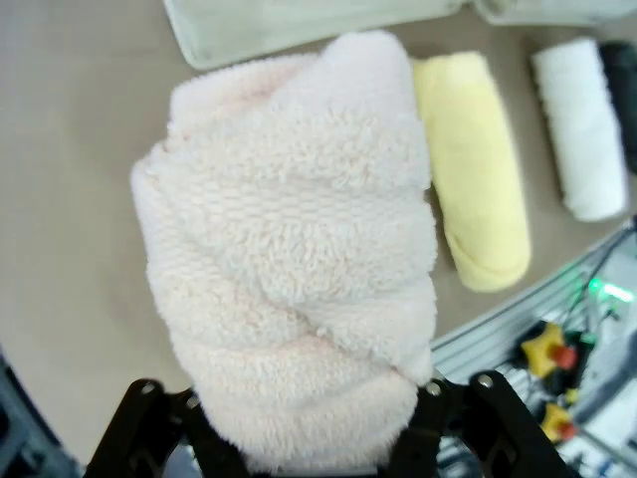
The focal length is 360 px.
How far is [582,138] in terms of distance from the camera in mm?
207

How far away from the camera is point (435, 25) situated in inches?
8.07

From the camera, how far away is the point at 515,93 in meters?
0.221

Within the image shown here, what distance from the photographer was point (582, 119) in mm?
203

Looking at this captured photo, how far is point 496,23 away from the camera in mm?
215

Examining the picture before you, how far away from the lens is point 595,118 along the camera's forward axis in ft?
0.655
